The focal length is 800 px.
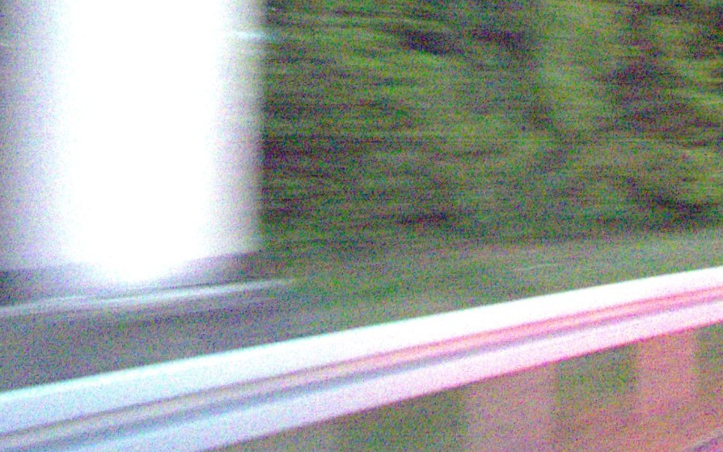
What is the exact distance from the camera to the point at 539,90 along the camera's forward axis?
967cm

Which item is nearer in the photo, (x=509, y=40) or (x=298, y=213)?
(x=298, y=213)

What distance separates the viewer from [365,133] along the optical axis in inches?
304

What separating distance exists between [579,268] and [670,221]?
13.2 ft

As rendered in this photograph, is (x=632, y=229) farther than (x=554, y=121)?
Yes

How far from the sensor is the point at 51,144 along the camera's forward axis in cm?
398

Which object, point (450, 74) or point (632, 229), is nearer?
point (450, 74)

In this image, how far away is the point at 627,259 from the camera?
9.29m

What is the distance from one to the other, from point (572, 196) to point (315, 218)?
4263 millimetres

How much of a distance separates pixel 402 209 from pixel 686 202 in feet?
17.5

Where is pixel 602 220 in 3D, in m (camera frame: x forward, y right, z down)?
(11.23, 3.35, -0.09)

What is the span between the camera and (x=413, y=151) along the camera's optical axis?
870 centimetres

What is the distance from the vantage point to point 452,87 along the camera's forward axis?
9523 mm

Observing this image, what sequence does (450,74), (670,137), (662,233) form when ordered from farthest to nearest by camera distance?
(670,137), (662,233), (450,74)

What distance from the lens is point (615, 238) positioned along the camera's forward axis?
10700 millimetres

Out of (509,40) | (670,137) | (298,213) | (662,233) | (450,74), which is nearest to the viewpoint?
(298,213)

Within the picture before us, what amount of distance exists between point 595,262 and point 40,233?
664 cm

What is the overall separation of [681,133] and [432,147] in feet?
17.6

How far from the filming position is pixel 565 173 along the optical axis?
995 centimetres

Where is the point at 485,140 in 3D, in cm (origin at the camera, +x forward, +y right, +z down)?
(936, 145, -97)

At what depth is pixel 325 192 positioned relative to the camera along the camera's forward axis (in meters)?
8.38

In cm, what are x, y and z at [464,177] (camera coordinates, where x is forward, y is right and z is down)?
(907, 117, -54)

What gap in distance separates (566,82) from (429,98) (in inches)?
79.3
